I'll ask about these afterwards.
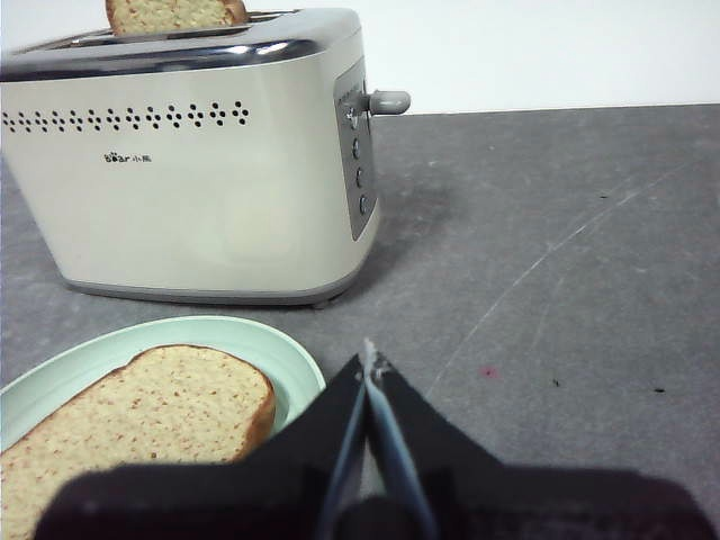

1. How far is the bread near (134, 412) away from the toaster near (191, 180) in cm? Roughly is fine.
14 cm
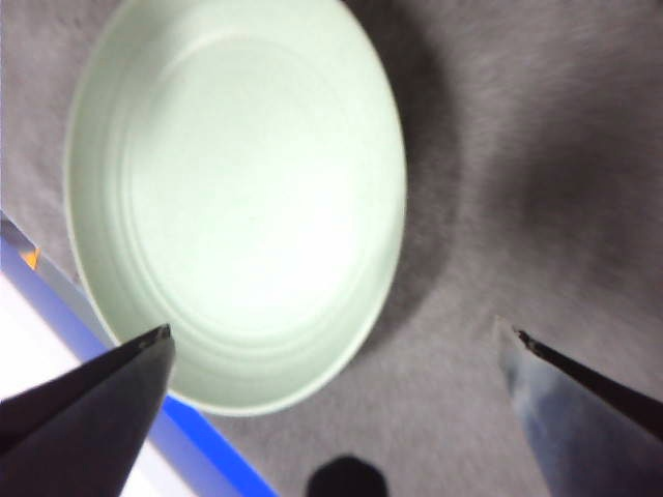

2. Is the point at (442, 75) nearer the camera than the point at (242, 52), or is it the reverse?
The point at (442, 75)
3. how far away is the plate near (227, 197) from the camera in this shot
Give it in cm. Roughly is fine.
23 cm
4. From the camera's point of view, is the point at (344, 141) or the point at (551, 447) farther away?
The point at (344, 141)
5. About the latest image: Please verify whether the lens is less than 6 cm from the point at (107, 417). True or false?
False
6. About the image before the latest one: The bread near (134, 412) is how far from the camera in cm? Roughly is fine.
27 cm
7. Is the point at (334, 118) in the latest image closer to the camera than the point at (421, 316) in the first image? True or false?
True
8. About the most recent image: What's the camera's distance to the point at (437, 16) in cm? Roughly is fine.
17 cm
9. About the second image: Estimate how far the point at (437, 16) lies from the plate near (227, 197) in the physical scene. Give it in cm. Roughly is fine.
12 cm
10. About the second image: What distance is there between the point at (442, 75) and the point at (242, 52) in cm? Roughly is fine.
10 cm
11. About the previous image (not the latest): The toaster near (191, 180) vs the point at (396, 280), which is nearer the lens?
The toaster near (191, 180)
